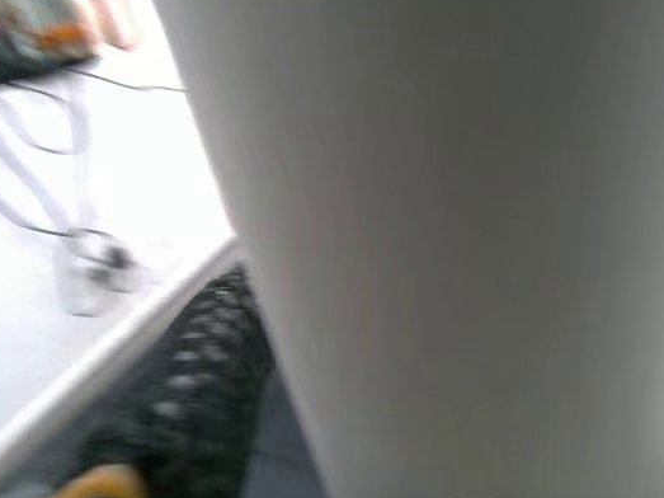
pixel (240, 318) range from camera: 6.9 cm
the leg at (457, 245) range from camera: 4.2 cm
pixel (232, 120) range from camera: 3.9 cm
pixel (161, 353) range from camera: 6.9 cm
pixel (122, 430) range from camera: 6.0 cm
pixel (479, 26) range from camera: 3.1 cm
